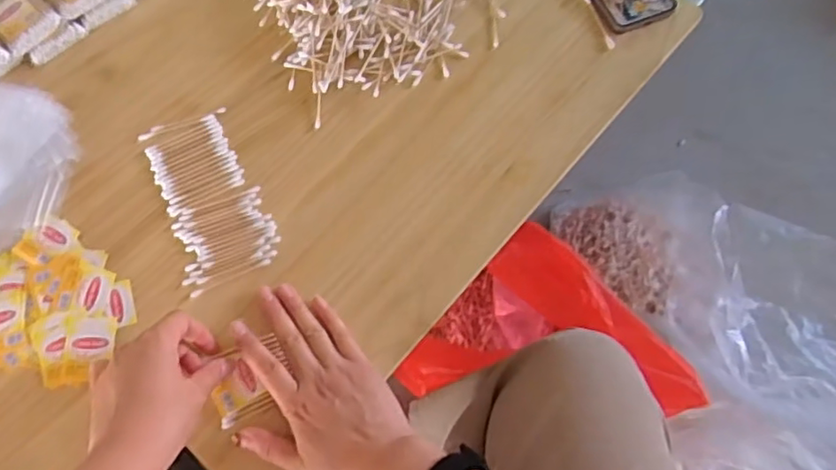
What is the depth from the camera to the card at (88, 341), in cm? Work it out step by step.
Edges: (66, 337), (116, 337)
Physical span across the line of sight ≈ 4.1 cm
Span in the image = 116 - 66 = 50 px
Focal length ≈ 610 px
Distance = focal length * physical span / span in the image = 610 * 4.1 / 50 = 50.0 cm
